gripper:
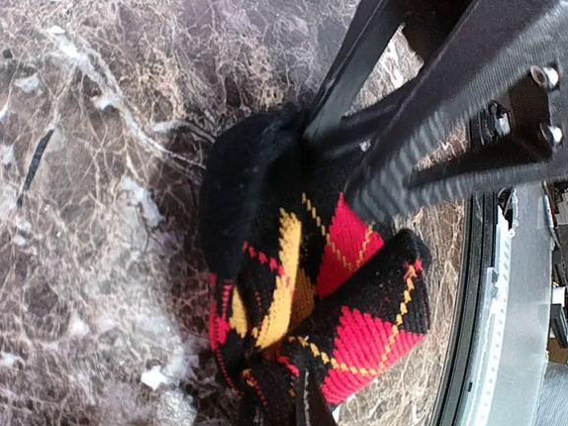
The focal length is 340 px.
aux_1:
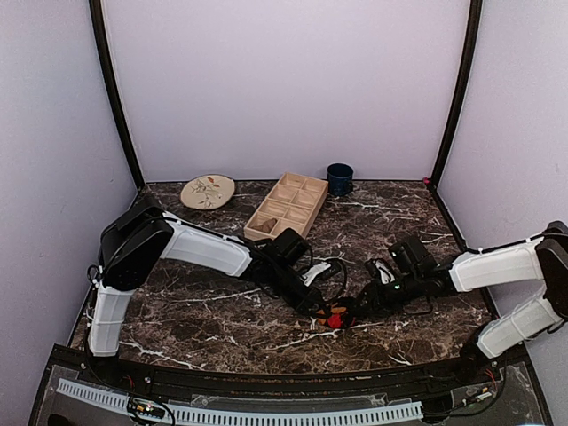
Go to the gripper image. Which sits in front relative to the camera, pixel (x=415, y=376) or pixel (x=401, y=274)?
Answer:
I'd say pixel (x=401, y=274).
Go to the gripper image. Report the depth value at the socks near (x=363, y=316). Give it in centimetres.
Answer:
That's 9.2 cm.
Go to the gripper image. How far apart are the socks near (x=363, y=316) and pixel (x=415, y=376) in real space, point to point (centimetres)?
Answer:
That's roughly 10.3 cm.
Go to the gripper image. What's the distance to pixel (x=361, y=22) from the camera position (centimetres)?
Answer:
Roughly 10.5 cm.
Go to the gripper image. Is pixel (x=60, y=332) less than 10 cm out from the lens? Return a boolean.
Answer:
true
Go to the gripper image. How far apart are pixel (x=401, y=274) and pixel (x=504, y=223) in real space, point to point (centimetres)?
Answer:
They're about 27.5 cm apart.
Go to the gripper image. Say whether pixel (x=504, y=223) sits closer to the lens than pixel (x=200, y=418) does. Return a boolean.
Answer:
false
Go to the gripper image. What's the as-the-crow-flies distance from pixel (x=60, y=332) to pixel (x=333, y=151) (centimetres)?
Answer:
Around 10.9 cm.
